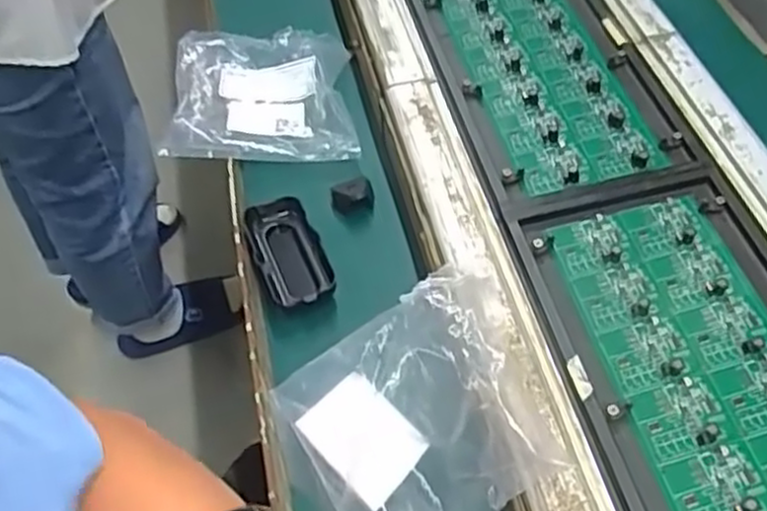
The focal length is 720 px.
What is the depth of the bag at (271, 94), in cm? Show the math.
Endpoints: (158, 144), (360, 144)
Actual span ≈ 20.3 cm
Span in the image = 360 − 158 = 202 px
Distance from the camera = focal length × actual span / span in the image = 720 × 20.3 / 202 = 72.4 cm
